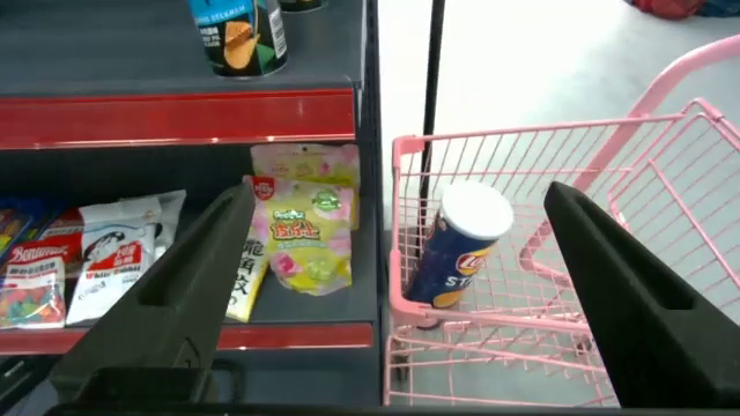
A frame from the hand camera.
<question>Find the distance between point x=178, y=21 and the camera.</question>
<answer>Close to 16.2 inches.</answer>
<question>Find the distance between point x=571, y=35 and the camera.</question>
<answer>Close to 92.0 inches.</answer>
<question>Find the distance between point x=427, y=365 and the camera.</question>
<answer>Close to 38.9 inches.</answer>
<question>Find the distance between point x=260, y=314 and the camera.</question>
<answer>Close to 24.7 inches.</answer>
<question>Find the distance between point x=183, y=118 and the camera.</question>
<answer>Close to 12.0 inches.</answer>
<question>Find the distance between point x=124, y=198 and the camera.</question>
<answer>Close to 31.7 inches.</answer>
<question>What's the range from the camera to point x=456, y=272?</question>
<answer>I'd say 15.0 inches.</answer>
